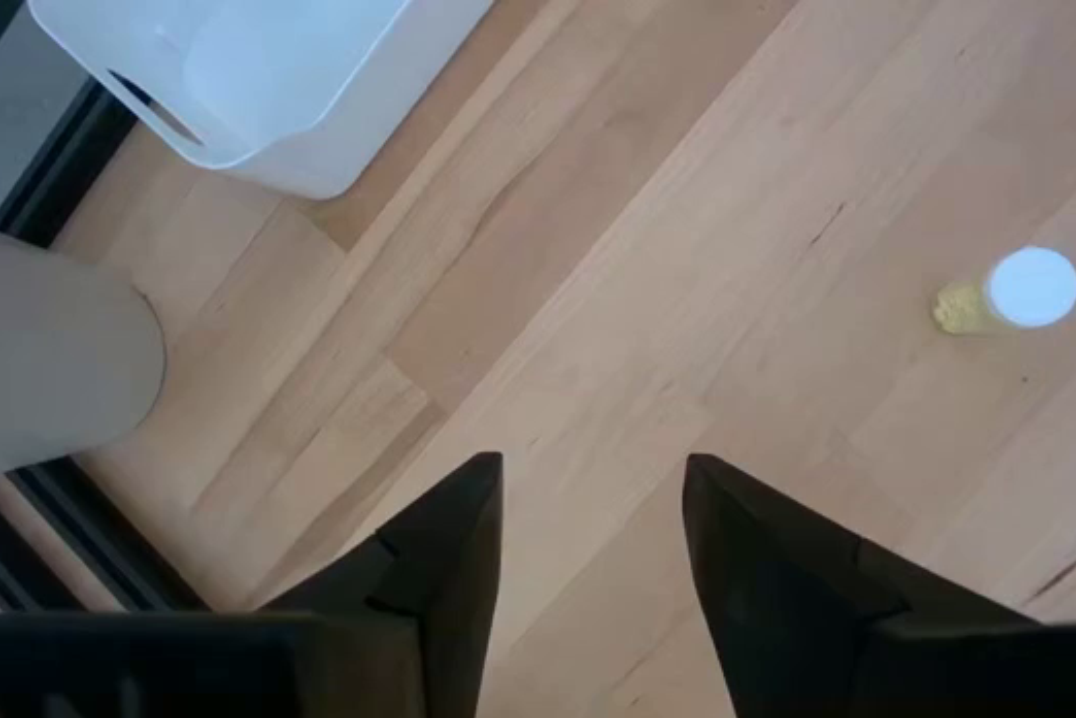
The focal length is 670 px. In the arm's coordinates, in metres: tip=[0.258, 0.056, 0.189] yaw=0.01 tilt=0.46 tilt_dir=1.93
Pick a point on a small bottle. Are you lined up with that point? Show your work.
Small bottle: pixel (1023, 298)
Going straight down, the gripper lands at: (629, 453)
Offset right in the image: about 0.135 m
Offset up in the image: about 0.054 m
Image right, in the arm's axes = (cos(yaw), sin(yaw)) = (cos(0.01), sin(0.01)) = (1.000, 0.010)
Image up, in the arm's axes = (-sin(yaw), cos(yaw)) = (-0.010, 1.000)
Move = offset right * image right + offset up * image up = 0.135 * (1.000, 0.010) + 0.054 * (-0.010, 1.000) = (0.134, 0.055) m
Goal = tip + move = (0.258, 0.056) + (0.134, 0.055) = (0.392, 0.111) m
Distance to move = sqrt(0.134^2 + 0.055^2) = 0.145 m
Lined up (within 0.02 m)? 0.145 >= 0.02, so no
